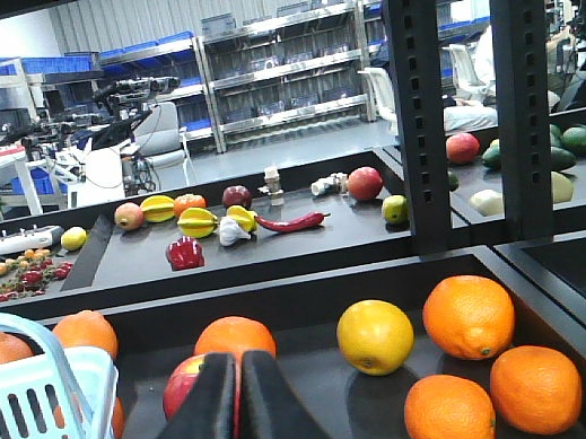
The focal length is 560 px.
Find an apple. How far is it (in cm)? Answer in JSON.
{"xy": [365, 183], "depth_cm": 127.1}
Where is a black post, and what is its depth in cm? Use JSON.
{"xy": [518, 19], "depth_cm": 65.7}
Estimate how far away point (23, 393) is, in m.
0.501
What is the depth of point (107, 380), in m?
0.445
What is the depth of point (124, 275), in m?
1.169
